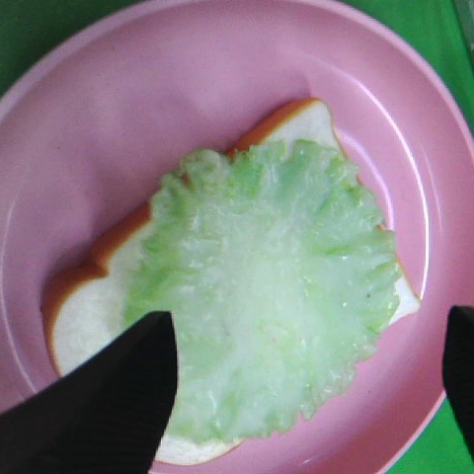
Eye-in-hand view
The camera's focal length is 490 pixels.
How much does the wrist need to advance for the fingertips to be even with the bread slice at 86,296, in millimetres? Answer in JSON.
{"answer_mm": 41}

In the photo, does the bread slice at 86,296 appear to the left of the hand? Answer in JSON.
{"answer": true}

